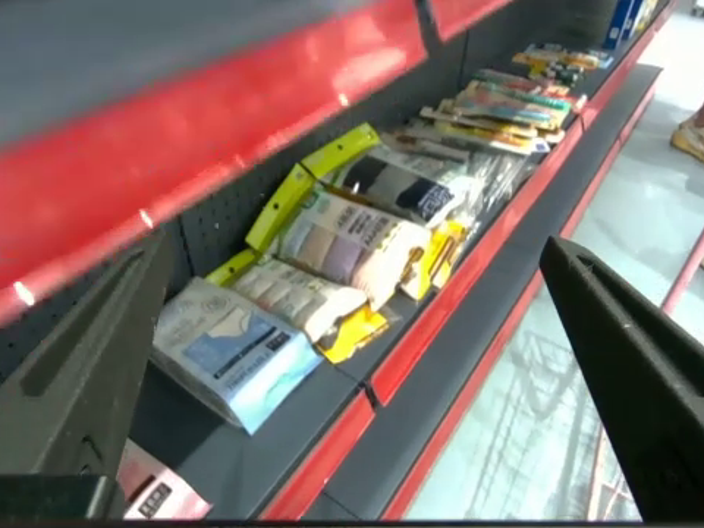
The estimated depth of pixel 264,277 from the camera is 63.9 cm.
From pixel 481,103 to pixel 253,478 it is 89.6 cm.
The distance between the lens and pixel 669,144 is 203.6 cm.
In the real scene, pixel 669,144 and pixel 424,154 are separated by 168.3 cm, point to point.
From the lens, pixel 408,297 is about 66.2 cm away.
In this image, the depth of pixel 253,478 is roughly 47.3 cm.
